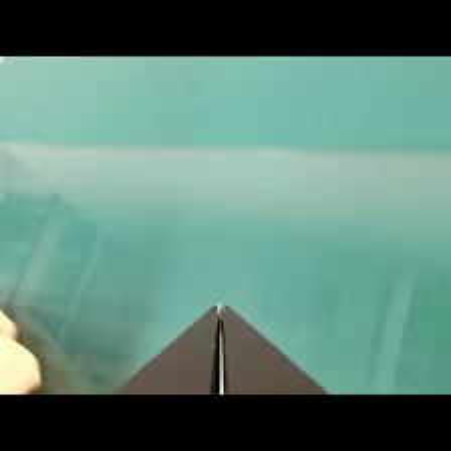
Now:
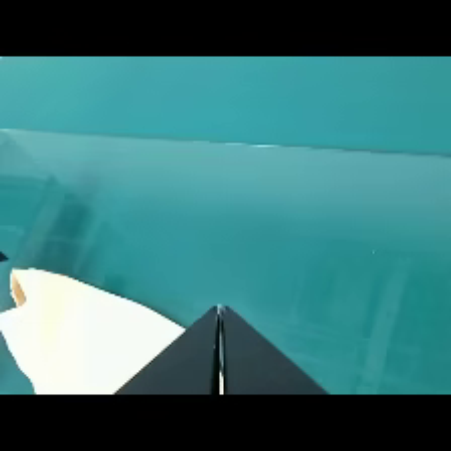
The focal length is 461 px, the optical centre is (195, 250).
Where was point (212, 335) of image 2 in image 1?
on the gripper
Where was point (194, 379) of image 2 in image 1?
on the gripper
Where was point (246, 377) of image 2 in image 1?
on the gripper
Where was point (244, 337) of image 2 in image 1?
on the gripper
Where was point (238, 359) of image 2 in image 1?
on the gripper
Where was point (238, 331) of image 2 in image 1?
on the gripper
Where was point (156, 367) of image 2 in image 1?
on the gripper
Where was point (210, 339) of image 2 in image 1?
on the gripper
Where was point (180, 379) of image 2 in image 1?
on the gripper
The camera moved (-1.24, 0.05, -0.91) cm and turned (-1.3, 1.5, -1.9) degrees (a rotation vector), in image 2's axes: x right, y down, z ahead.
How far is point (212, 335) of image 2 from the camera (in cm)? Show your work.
Match in image 1: it moves with the camera, so can't triangulate
Depth ≈ 14.0 cm
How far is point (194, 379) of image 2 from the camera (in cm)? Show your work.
Match in image 1: it moves with the camera, so can't triangulate
Depth ≈ 11.2 cm
